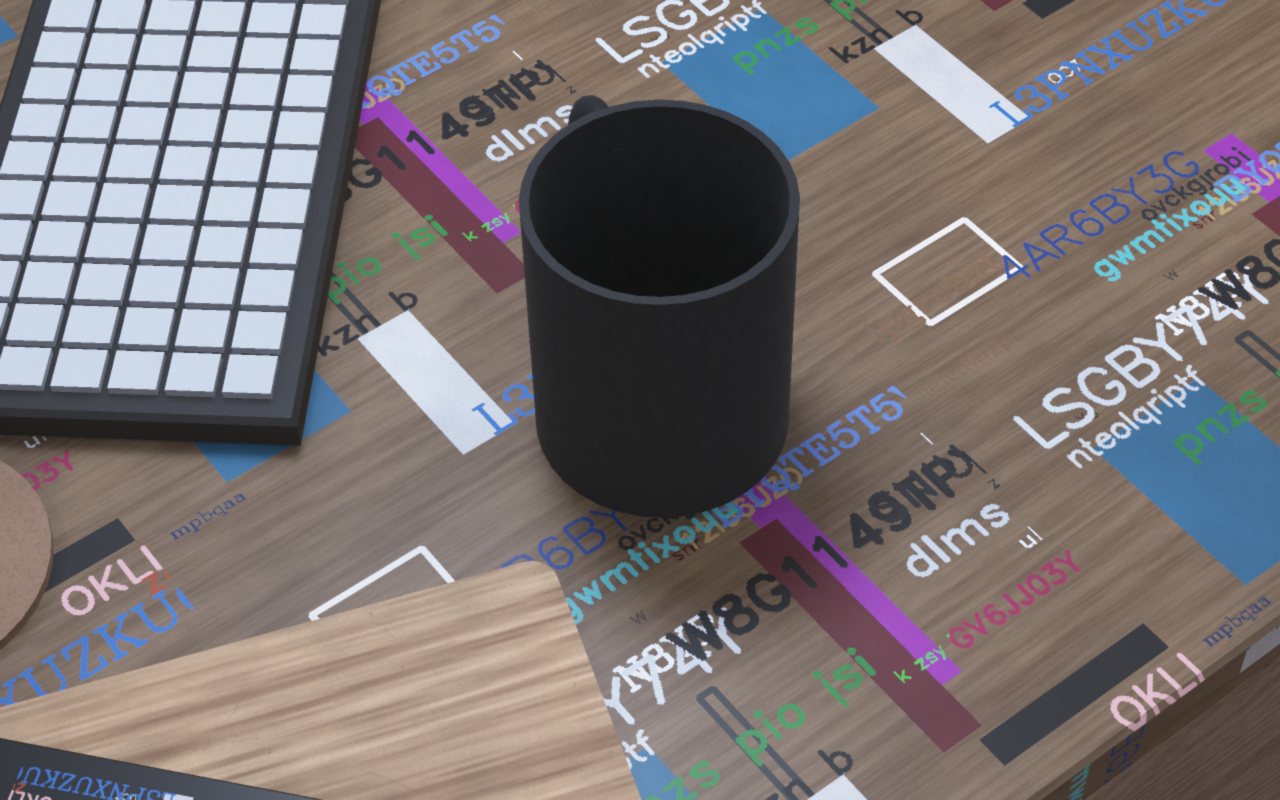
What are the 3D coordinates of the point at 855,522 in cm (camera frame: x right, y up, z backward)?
(6.9, -3.9, -79.9)

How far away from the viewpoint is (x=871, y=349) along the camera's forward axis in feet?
2.769

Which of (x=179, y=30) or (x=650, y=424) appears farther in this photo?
(x=179, y=30)

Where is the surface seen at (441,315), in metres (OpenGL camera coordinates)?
(-0.068, 0.029, -0.857)

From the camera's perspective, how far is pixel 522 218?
0.742m

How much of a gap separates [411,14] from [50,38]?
0.443ft

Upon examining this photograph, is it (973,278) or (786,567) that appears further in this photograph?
(973,278)

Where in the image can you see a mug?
(667, 363)

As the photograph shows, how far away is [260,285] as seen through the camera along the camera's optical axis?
84.4 centimetres

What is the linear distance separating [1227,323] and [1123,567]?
111 mm

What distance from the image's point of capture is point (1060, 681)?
2.494 ft

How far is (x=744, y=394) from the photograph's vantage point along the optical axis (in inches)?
30.16

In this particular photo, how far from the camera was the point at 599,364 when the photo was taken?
748 millimetres

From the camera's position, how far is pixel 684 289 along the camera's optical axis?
2.744ft

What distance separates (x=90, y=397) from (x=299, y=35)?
0.179 meters

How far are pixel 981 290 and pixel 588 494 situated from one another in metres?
0.161

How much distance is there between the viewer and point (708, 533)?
2.615 ft

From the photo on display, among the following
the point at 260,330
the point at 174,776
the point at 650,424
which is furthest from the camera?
the point at 260,330
